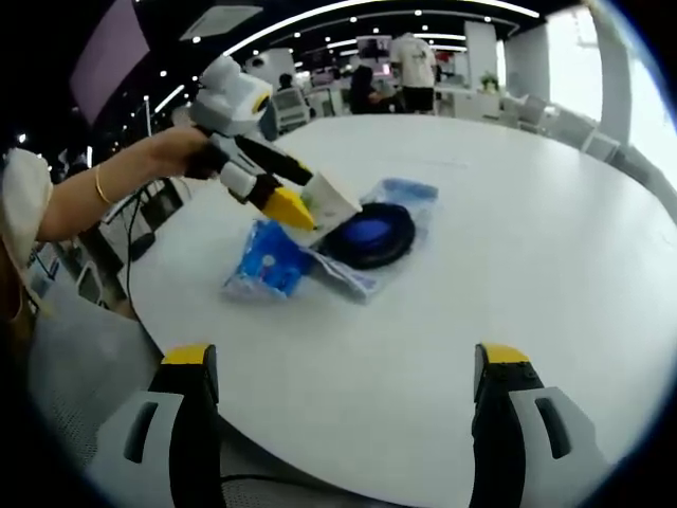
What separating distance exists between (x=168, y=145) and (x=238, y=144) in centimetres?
8.2

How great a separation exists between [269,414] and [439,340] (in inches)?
6.65

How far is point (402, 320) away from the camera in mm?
205

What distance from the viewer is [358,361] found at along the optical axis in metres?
0.18

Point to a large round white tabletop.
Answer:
(550, 265)

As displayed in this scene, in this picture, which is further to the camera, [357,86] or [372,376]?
[357,86]

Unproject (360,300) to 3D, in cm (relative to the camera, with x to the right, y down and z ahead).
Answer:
(1.8, 5.1, 23.1)

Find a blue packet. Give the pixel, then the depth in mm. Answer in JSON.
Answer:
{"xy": [267, 265], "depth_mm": 267}

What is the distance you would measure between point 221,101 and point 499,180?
485 mm

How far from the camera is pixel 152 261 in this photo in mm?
366

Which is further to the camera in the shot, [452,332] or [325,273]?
[325,273]

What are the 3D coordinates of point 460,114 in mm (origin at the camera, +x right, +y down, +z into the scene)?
(1505, -1740, 2195)

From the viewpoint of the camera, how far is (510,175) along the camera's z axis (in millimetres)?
378

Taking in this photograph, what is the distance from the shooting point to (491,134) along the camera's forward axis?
0.60m

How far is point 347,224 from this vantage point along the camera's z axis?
30.1 centimetres

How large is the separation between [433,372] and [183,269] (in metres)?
0.40

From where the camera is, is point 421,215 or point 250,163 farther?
point 421,215

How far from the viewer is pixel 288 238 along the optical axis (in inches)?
11.68

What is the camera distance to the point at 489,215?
0.29 meters
